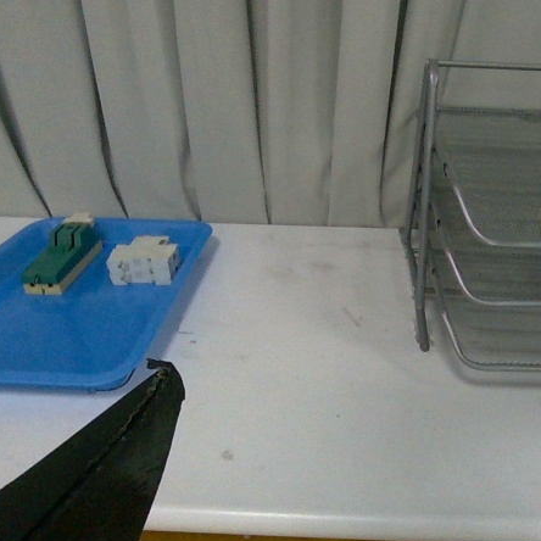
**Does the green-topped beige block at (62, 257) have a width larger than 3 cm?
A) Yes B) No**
A

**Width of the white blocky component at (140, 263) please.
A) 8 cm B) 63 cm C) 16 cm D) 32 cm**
A

